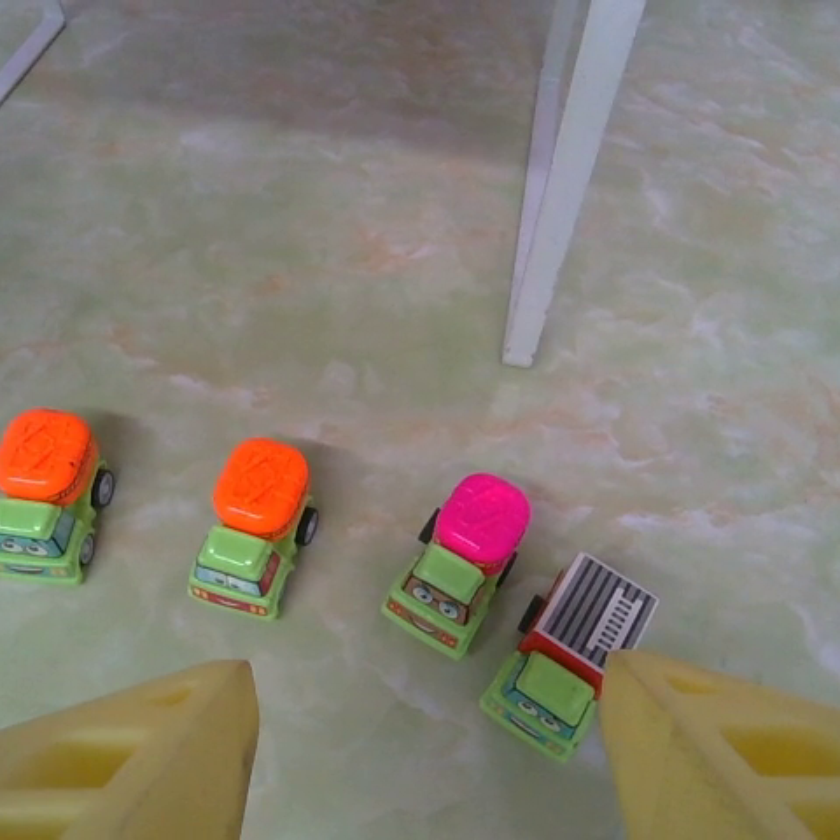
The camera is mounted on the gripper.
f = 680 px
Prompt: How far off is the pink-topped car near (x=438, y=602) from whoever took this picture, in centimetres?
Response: Somewhere near 20.1 centimetres.

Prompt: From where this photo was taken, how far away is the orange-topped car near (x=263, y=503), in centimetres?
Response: Maybe 20.4 centimetres.

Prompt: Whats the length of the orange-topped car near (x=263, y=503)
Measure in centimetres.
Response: Maybe 5.4 centimetres.

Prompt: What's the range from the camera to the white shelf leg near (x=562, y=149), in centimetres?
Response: Somewhere near 18.7 centimetres.

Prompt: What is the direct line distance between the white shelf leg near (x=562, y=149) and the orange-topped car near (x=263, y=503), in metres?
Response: Just about 0.132 metres.

